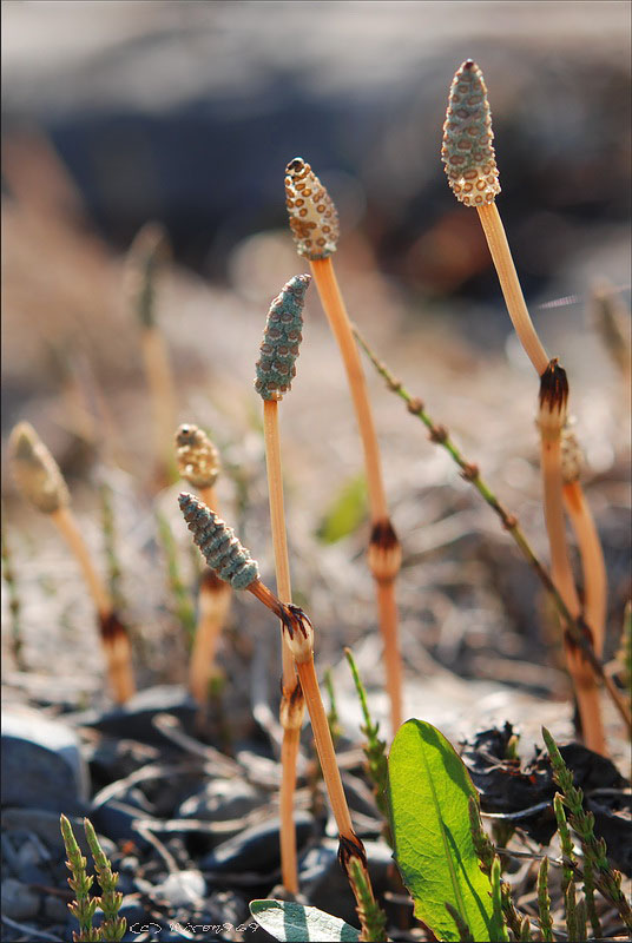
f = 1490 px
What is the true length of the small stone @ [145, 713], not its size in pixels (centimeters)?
Roughly 2.7 cm at its longest.
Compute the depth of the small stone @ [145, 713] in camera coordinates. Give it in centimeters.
The camera is 33.4 cm from the small stone @ [145, 713].
